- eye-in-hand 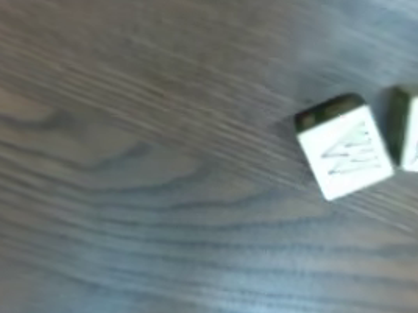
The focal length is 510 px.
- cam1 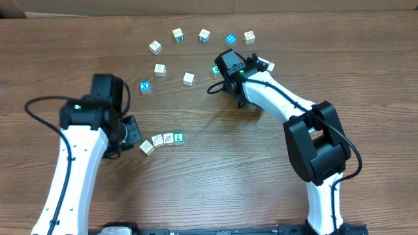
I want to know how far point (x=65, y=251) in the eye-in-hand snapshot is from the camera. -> 25.3 centimetres.
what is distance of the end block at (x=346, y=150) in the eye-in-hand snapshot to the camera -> 19.3 centimetres.
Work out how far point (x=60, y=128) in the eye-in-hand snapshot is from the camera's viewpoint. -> 23.6 centimetres.
